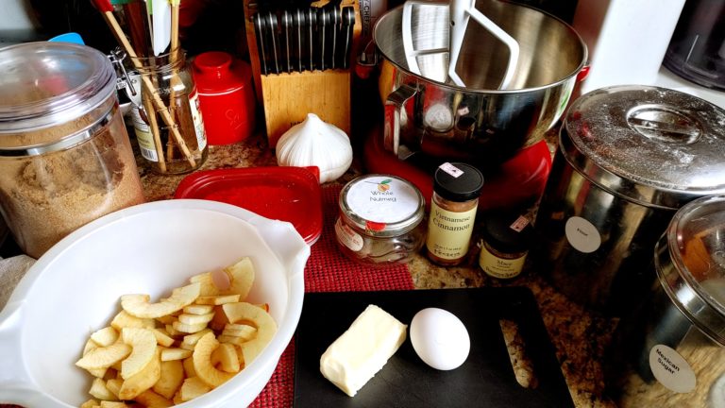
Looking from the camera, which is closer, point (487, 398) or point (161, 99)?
point (487, 398)

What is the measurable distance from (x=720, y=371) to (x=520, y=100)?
35 centimetres

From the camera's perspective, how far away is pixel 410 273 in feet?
2.35

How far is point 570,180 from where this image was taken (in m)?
0.61

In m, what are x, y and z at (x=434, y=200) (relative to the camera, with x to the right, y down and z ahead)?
(0.09, 0.00, 0.67)

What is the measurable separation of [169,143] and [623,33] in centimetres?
72

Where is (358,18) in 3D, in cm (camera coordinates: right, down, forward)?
(-1, -29, 84)

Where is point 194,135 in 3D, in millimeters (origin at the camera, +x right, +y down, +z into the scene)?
(-258, -105, 833)

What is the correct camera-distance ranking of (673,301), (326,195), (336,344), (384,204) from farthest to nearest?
(326,195), (384,204), (336,344), (673,301)

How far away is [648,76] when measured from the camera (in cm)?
90

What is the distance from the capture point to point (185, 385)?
20.8 inches

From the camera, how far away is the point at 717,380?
463 mm

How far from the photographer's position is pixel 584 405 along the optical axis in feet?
1.91

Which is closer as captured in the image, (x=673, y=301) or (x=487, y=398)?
(x=673, y=301)

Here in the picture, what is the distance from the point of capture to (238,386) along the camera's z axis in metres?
0.45

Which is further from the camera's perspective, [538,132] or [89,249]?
[538,132]

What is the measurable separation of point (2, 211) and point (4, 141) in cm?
12

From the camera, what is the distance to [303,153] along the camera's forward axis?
2.67ft

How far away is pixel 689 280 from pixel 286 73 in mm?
595

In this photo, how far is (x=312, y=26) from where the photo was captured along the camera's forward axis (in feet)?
2.52

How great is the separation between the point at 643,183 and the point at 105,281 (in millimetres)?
586

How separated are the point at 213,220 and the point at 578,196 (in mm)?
415

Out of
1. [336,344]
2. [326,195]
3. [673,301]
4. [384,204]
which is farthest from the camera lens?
[326,195]
